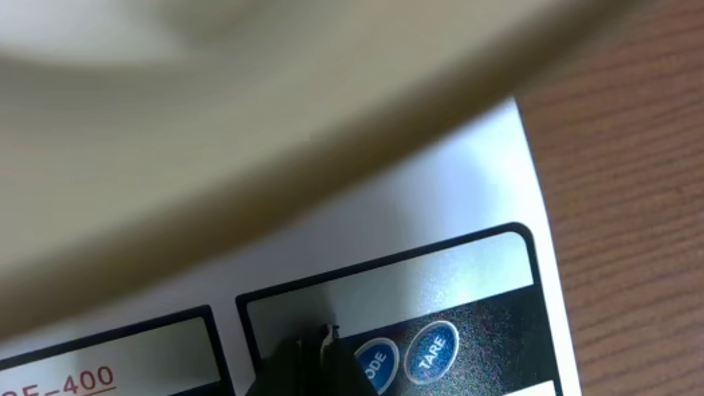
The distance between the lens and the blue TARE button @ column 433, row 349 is 9.8 cm.
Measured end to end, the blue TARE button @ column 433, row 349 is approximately 1.6 cm.
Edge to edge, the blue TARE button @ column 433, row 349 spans 1.1 cm.
